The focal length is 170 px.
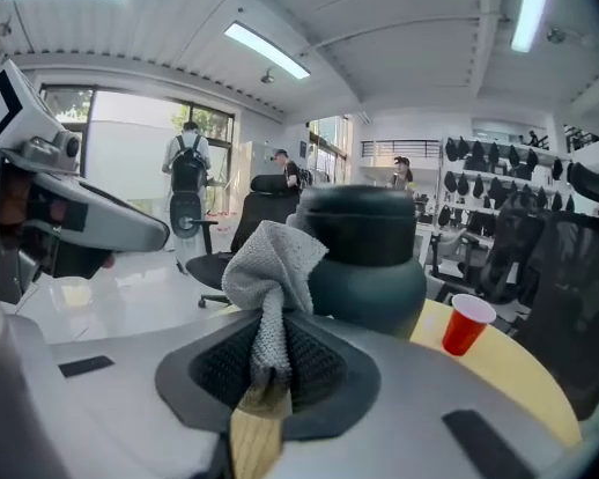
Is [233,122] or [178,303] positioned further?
[233,122]

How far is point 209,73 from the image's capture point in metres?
1.898

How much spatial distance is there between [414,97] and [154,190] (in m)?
4.752

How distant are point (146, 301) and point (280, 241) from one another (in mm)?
1834

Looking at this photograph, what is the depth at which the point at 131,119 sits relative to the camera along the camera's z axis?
1625mm

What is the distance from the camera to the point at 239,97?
266.0 centimetres

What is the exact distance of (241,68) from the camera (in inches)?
75.54

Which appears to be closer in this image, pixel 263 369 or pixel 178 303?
pixel 263 369

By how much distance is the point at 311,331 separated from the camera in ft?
0.284

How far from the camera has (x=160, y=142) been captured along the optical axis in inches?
84.19

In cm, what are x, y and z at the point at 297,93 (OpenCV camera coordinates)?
(5.0, -283.4, 276.0)

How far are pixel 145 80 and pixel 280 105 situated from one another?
9.100 ft

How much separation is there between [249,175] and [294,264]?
325.3 cm

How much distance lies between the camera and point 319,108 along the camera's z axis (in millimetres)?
3173

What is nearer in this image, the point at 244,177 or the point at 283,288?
the point at 283,288

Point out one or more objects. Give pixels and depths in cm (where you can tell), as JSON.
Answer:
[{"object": "kettle", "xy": [367, 263]}, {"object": "cup", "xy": [467, 324]}, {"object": "cloth", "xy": [272, 258], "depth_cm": 10.1}]

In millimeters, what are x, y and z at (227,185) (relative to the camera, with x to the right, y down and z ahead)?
(-1549, -1154, 3448)

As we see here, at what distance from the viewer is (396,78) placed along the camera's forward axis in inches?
77.37
